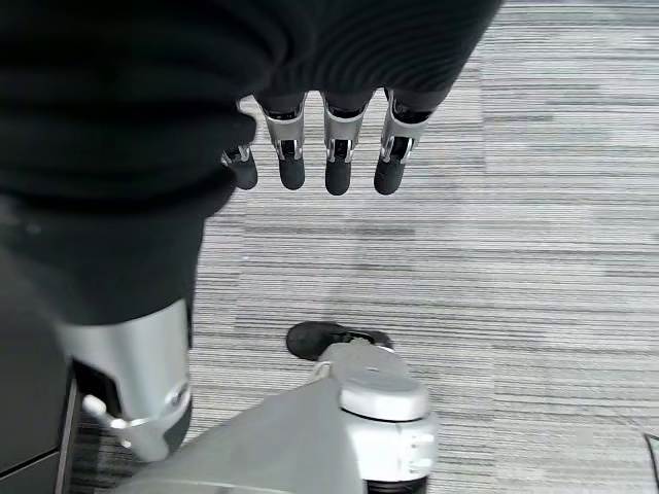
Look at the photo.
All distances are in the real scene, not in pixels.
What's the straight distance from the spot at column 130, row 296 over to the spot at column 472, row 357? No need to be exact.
586 mm

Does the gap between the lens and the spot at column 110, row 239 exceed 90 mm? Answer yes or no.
no

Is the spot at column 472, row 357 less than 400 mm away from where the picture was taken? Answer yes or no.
no

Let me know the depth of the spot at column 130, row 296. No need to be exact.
62 mm

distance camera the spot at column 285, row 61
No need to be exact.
72 mm

